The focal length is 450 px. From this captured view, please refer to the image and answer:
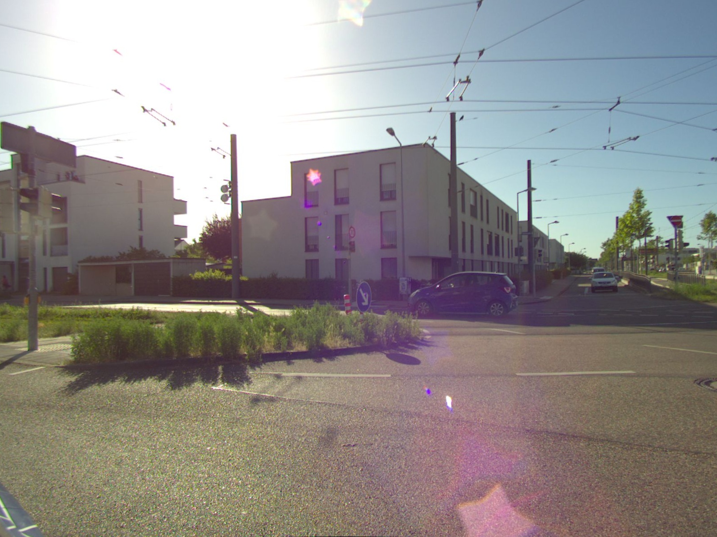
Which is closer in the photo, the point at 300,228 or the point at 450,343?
the point at 450,343

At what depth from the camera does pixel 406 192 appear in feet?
89.5

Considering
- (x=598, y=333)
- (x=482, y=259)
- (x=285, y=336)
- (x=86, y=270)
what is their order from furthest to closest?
(x=482, y=259)
(x=86, y=270)
(x=598, y=333)
(x=285, y=336)

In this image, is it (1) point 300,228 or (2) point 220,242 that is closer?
(1) point 300,228

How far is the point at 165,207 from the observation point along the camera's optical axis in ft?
162

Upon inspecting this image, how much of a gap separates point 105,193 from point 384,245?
3048 cm

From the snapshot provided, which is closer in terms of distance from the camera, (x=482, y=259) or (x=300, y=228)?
(x=300, y=228)

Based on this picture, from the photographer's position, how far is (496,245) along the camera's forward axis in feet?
158

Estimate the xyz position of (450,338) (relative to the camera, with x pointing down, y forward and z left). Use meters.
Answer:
(1.53, 10.04, -2.04)

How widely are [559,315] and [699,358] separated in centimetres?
866

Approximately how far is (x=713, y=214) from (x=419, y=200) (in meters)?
66.1

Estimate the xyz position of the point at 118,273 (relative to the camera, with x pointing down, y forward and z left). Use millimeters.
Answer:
(455, 38849, 21154)

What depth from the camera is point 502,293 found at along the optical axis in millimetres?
14107

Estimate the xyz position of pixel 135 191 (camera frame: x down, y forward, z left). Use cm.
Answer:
(-787, 4614, 2335)

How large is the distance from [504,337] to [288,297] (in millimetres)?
17222

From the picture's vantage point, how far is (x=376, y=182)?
28086 millimetres

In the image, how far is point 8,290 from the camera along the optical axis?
3541 cm

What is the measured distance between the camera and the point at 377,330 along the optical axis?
27.9ft

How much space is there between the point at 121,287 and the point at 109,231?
802 cm

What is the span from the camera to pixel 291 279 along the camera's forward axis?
30.5m

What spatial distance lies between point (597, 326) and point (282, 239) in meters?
22.2

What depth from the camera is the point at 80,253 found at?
40.1 meters

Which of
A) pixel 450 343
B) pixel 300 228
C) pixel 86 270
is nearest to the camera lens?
pixel 450 343
